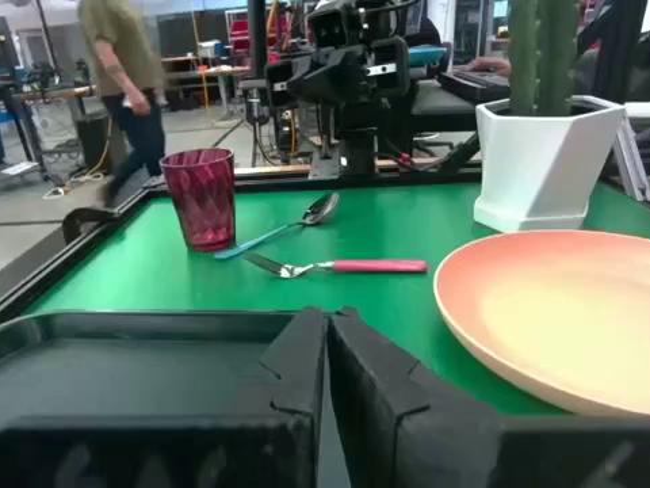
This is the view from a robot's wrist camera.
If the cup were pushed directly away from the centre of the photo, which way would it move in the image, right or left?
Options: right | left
left
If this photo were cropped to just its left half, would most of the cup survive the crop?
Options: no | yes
yes
